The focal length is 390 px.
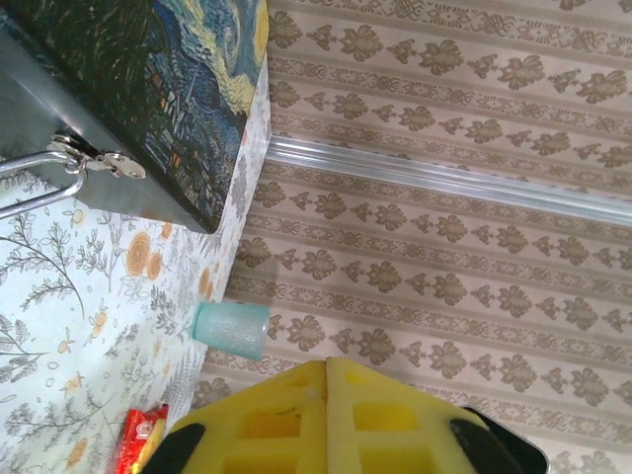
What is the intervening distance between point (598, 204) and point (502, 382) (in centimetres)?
48.4

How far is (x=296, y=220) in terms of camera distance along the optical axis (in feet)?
2.710

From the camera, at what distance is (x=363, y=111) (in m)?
0.766

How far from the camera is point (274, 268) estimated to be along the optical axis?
30.47 inches

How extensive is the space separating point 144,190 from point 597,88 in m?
0.737

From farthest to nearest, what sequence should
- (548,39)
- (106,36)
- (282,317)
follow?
(282,317) > (548,39) > (106,36)

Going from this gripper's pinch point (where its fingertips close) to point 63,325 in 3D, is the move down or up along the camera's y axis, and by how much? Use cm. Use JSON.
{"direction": "down", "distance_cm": 2.4}

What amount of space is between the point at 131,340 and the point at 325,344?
0.416 m

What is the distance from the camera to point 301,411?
0.225 feet

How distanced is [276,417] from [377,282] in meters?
0.718

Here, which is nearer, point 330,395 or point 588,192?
point 330,395

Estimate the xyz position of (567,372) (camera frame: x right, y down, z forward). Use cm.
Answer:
(47.2, 25.7, 72.5)

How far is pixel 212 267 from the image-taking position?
584mm

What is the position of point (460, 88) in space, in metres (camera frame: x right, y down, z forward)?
(0.251, -0.265, 0.678)

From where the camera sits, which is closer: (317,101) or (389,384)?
(389,384)

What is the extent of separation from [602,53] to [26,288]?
762 mm

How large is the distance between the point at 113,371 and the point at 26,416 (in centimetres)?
10.0

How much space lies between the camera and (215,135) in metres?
0.226

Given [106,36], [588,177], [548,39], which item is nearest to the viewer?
[106,36]

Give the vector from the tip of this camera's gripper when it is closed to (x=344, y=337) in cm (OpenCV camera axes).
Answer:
(4.5, 15.3, 63.0)

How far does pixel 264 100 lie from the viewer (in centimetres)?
70.9

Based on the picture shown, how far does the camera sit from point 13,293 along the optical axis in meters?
0.207

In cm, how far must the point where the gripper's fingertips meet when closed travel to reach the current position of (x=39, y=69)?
10.6

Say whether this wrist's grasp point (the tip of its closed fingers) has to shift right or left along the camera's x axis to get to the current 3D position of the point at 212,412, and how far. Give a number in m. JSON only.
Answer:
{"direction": "left", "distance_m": 0.021}

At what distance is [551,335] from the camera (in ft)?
2.475

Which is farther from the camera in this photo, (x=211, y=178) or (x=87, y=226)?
(x=87, y=226)

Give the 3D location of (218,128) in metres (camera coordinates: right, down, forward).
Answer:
(-0.060, -0.065, 0.230)
